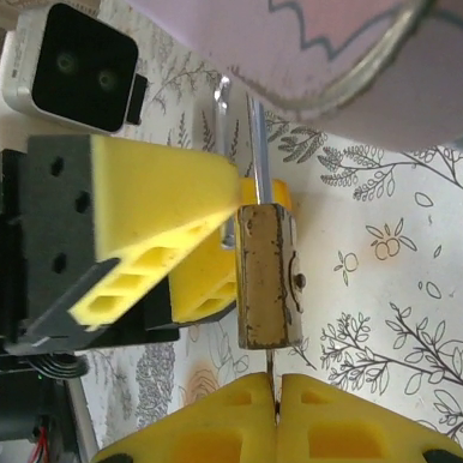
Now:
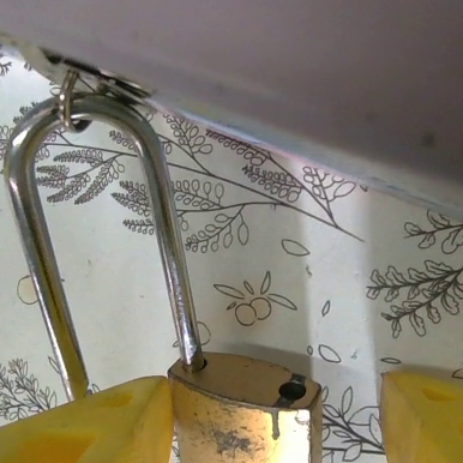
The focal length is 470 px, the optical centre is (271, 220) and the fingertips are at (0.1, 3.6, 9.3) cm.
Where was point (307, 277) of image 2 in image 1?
[428, 224]
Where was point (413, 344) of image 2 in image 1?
out of view
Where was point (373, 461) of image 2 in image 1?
[450, 388]
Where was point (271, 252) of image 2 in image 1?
[407, 202]
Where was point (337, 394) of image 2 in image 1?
[433, 324]
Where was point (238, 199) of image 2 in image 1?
[391, 160]
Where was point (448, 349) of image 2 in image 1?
out of view
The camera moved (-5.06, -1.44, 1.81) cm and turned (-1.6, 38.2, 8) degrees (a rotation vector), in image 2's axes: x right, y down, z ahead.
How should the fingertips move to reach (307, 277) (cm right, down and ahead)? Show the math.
In image 1: (428, 224)
Lens distortion: small
With the camera's turn undone = (428, 224) rotated by (1.6, -38.2, -8) degrees = (102, 211)
Parallax in x = 102 - 307 = -205 px
Pixels from centre = 102 - 271 = -169 px
Depth = (focal length × move right - pixels from centre × move ahead) / parallax = (470 × (-5.06) - (-169) × 1.81) / (-205) = (-2378.2 - (-305.89)) / (-205) = -2072.31 / (-205) = 10.1 cm
Right of the camera = (x - centre x) × depth / focal length = (307 - 271) × 10.1 / 470 = 0.8 cm
Down from the camera = (y - centre y) × depth / focal length = (277 - 220) × 10.1 / 470 = 1.2 cm
Offset = (right, down, depth) - fingertips = (0.8, 1.2, 10.1) - (0.1, 3.6, 9.3) = (0.7, -2.4, 0.8) cm
Would closing now pinch that exact spot? no
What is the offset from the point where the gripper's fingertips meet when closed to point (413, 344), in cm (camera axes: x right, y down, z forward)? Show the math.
In image 1: out of view, so can't triangulate
Depth by eye ≈ 9.4 cm
Right of the camera = (x - centre x) × depth / focal length = (413 - 271) × 9.4 / 470 = 2.8 cm
Down from the camera = (y - centre y) × depth / focal length = (344 - 220) × 9.4 / 470 = 2.5 cm
Offset = (right, down, depth) - fingertips = (2.8, 2.5, 9.4) - (0.1, 3.6, 9.3) = (2.7, -1.1, 0.1) cm
Would closing now pinch that exact spot? maybe
